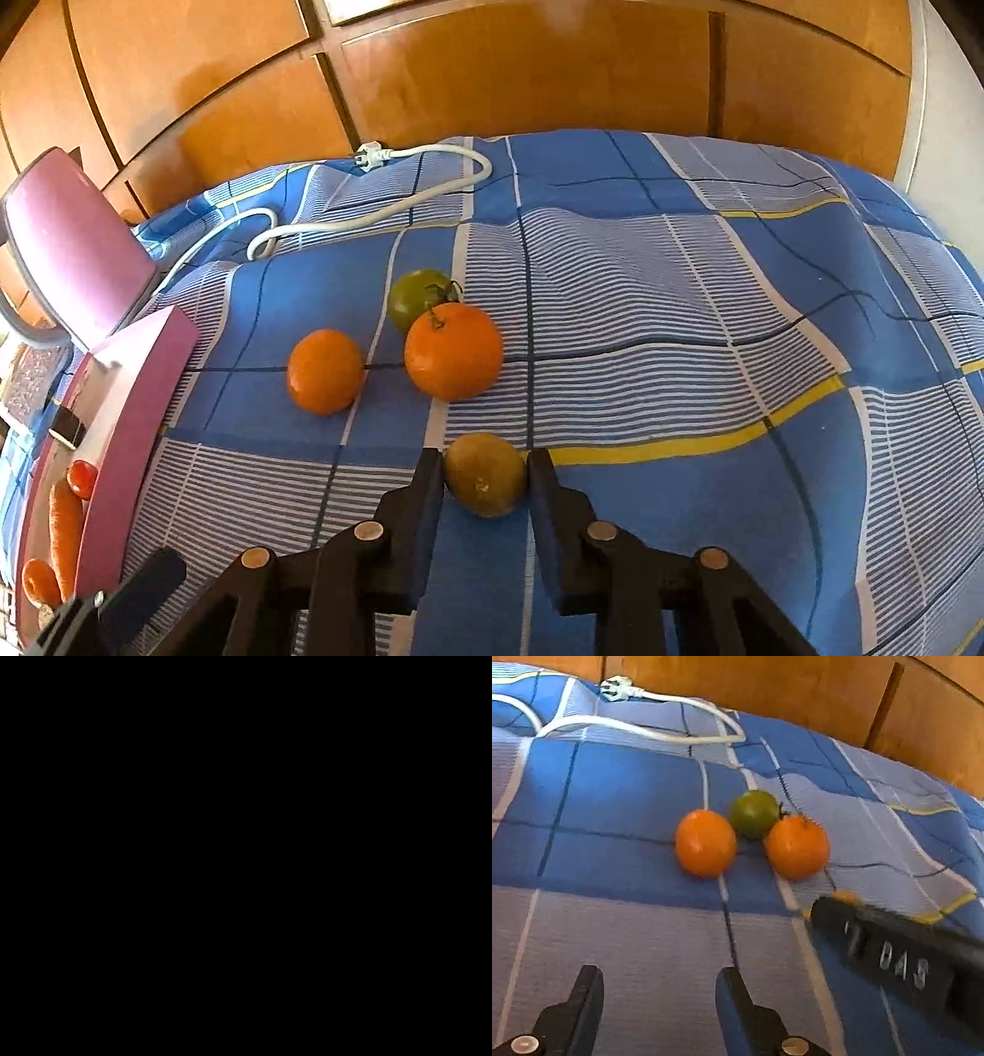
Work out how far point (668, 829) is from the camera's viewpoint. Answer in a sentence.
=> The distance from the camera to point (668, 829) is 21.8 cm.
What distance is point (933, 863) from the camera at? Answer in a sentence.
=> From where the picture was taken, point (933, 863) is about 30.6 cm away.
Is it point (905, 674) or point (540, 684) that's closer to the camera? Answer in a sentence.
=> Weighing point (905, 674) against point (540, 684) for camera distance, the nearer is point (540, 684).
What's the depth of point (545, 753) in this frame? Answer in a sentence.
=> Measured from the camera, point (545, 753) is 22.2 cm away.
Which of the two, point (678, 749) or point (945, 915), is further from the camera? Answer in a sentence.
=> Looking at point (678, 749) and point (945, 915), the one further back is point (678, 749).
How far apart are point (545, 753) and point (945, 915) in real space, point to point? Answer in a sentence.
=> In the real scene, point (545, 753) and point (945, 915) are separated by 31.8 cm, point to point.
